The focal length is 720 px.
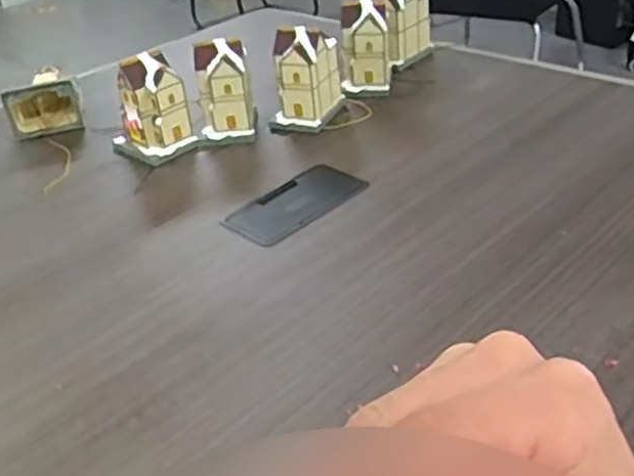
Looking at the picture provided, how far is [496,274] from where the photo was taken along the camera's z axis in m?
0.67

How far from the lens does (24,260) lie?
752 mm

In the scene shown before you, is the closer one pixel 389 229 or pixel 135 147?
pixel 389 229

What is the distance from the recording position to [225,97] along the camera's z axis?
2.995ft

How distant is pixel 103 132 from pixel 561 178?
24.35 inches

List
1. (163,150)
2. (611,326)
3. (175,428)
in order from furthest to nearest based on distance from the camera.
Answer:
(163,150), (611,326), (175,428)

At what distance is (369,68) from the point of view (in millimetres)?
1020

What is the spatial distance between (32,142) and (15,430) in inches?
21.31

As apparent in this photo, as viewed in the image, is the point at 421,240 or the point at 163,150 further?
the point at 163,150

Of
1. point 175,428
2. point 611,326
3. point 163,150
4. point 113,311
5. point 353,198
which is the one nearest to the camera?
point 175,428

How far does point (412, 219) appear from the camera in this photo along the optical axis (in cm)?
74.2

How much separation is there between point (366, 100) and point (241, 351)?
527 mm

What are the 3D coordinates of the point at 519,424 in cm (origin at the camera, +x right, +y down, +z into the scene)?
(5.0, 4.5, 18.0)

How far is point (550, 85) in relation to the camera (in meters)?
1.05

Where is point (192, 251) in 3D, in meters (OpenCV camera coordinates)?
(-0.131, 0.014, 0.749)

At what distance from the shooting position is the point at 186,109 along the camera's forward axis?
91.3cm

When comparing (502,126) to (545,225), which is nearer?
(545,225)

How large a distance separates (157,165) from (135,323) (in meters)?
0.30

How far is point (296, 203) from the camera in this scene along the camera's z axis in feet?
2.63

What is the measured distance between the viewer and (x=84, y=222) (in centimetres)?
82.1

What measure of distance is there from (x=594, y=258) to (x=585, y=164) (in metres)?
0.24

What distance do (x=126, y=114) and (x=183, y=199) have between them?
0.14 meters

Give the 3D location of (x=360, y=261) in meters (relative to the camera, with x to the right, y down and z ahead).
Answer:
(0.042, 0.023, 0.704)
